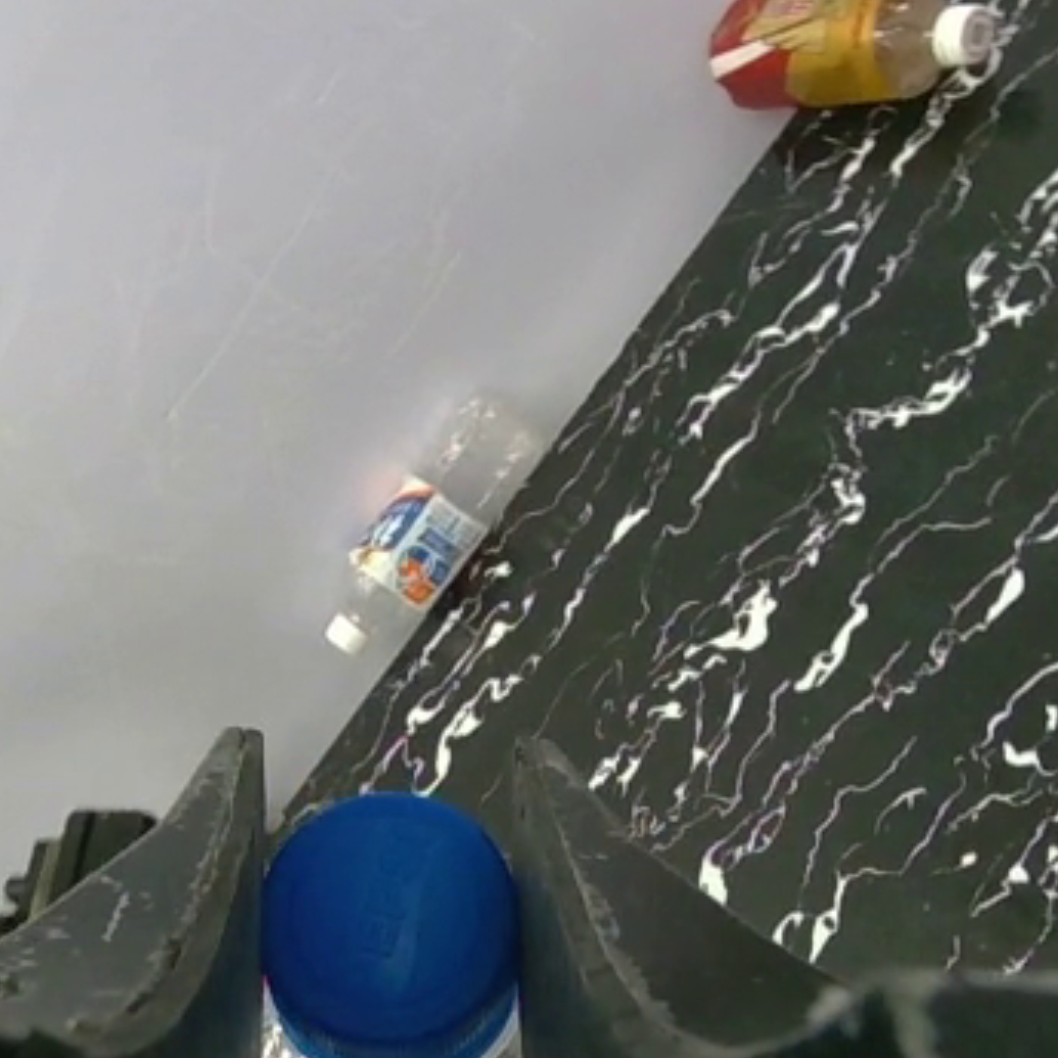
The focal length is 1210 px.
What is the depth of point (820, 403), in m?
0.662
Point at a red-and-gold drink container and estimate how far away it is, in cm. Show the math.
Location: (838, 38)
Endpoints: (708, 55), (1002, 29)
Size in the image = sqrt((1002 - 708)**2 + (55 - 29)**2) = 295 px
True size ~ 18.3 cm
Distance = focal length * true size / size in the image = 1210 * 18.3 / 295 = 75.1 cm
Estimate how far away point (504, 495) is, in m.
0.815
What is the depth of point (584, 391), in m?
0.817
